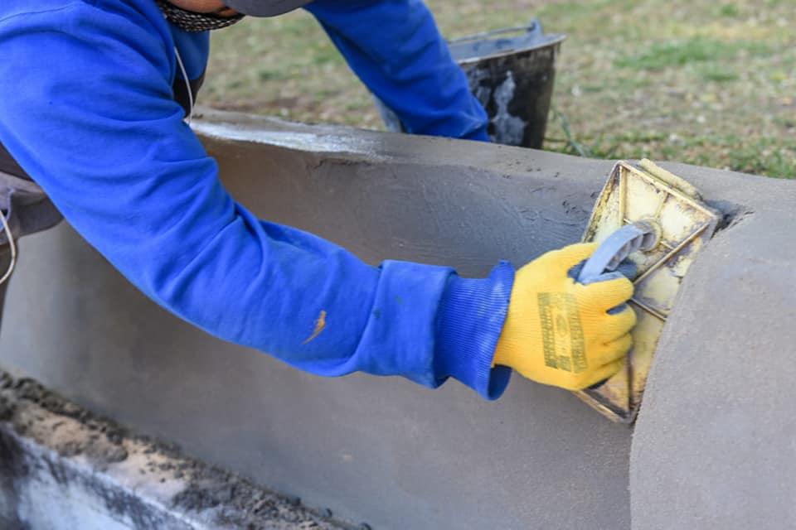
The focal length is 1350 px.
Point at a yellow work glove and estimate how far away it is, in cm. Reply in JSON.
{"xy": [566, 322], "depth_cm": 121.4}
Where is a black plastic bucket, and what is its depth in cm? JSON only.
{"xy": [507, 80], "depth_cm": 185.0}
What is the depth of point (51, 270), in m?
1.932
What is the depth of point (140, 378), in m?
1.875
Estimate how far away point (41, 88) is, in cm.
125.8
